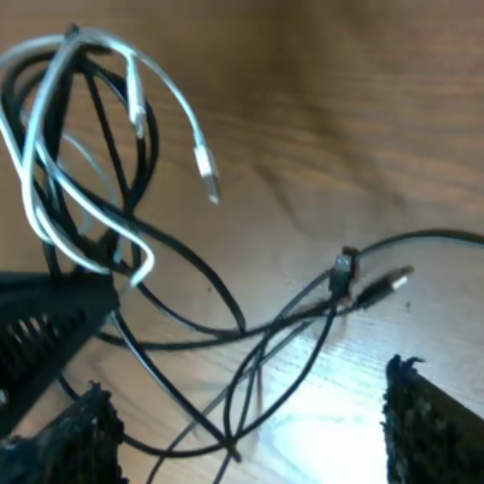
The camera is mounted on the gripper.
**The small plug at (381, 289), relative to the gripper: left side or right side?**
Right

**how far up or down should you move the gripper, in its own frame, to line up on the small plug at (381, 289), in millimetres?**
102 millimetres down

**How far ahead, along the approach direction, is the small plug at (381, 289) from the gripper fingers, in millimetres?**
240 millimetres

